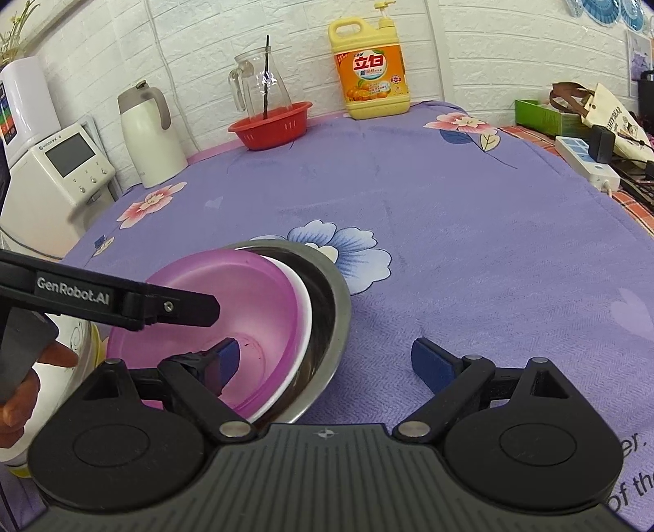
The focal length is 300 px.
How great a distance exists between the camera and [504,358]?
0.134 meters

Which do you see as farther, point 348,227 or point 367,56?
point 367,56

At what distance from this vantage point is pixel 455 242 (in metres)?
0.215

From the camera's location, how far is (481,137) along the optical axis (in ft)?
1.167

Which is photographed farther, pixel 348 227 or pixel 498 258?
pixel 348 227

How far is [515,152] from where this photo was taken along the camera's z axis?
311mm

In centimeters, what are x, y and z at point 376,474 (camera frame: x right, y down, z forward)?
(0.8, 3.6, 4.4)

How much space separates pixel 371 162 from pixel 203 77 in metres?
0.547

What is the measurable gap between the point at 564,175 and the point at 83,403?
402 millimetres

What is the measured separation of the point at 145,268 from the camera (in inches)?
12.00

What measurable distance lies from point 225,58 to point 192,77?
9.8cm

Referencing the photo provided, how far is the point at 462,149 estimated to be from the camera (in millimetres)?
347

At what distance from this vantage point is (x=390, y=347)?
16.0cm

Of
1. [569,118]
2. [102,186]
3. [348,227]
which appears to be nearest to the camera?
[348,227]

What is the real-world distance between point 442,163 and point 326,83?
0.468 metres

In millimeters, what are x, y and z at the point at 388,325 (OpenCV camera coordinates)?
(35, 35, 172)

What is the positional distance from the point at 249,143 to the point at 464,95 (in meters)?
0.560

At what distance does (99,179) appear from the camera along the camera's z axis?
0.637 metres

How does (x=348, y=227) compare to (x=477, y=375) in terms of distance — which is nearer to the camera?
(x=477, y=375)

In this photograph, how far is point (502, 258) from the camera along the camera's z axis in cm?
18.9

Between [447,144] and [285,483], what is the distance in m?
0.419

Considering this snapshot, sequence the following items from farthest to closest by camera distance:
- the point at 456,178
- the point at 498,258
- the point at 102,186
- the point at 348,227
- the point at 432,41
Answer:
the point at 102,186
the point at 432,41
the point at 456,178
the point at 348,227
the point at 498,258

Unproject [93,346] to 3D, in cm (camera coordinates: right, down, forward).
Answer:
(-19.3, 6.6, 18.9)
